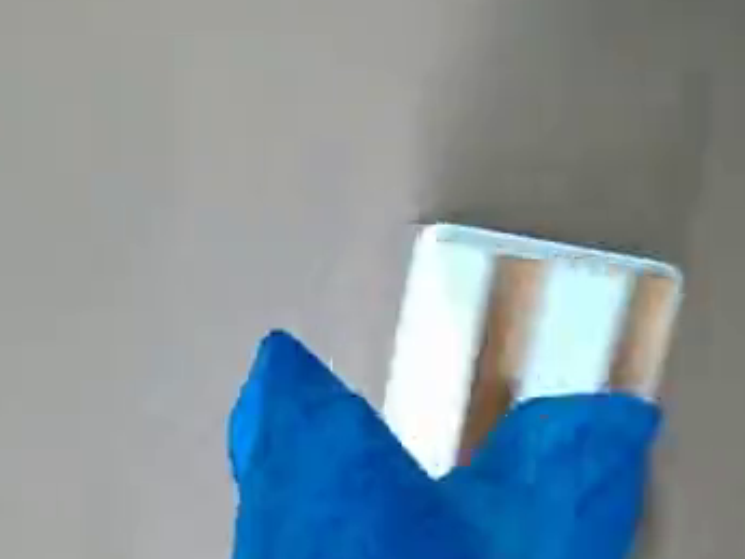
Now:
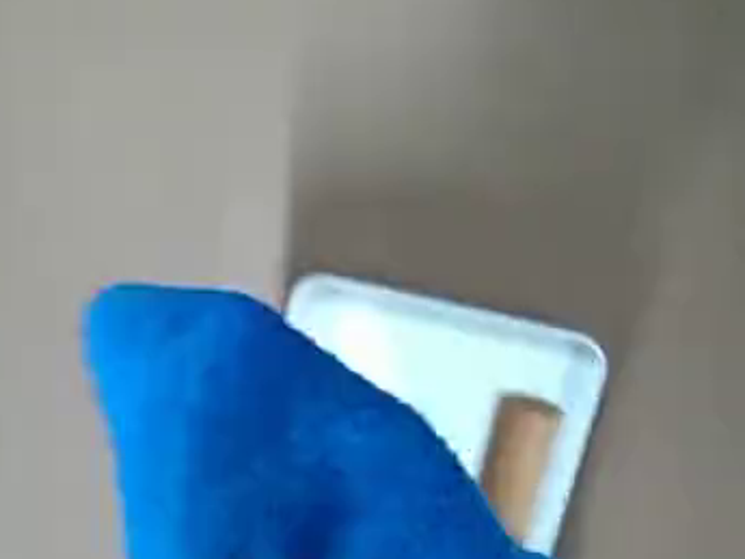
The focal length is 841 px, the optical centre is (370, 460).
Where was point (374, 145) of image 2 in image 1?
[486, 113]
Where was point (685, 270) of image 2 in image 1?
[743, 204]
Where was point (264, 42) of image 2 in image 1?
[395, 32]
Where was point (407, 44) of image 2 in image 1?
[513, 29]
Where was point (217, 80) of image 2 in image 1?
[354, 65]
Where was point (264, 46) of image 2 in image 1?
[395, 35]
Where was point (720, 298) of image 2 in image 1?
out of view
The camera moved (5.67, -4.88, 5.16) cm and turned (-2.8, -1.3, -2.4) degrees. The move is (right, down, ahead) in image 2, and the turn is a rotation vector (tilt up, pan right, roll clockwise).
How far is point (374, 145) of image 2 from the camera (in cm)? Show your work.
Same point in image 1: (486, 113)
Lens distortion: small
Corrected for the turn = (486, 113) rotated by (2.8, 1.3, 2.4) degrees = (524, 68)
Shift in x = 524 − 374 = 150 px
Pixels from centre = 524 − 370 = 154 px
Depth = (focal length × move right − pixels from centre × move ahead) / shift = (841 × 5.67 − 154 × 5.16) / 150 = (4768.47 − 794.64) / 150 = 3973.83 / 150 = 26.5 cm
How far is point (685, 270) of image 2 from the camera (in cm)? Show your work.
Same point in image 1: (743, 204)
Lens distortion: small
Corrected for the turn = (743, 204) rotated by (2.8, 1.3, 2.4) degrees = (784, 172)
Shift in x = 784 − 685 = 99 px
Pixels from centre = 784 − 370 = 414 px
Depth = (focal length × move right − pixels from centre × move ahead) / shift = (841 × 5.67 − 414 × 5.16) / 99 = (4768.47 − 2136.24) / 99 = 2632.23 / 99 = 26.6 cm
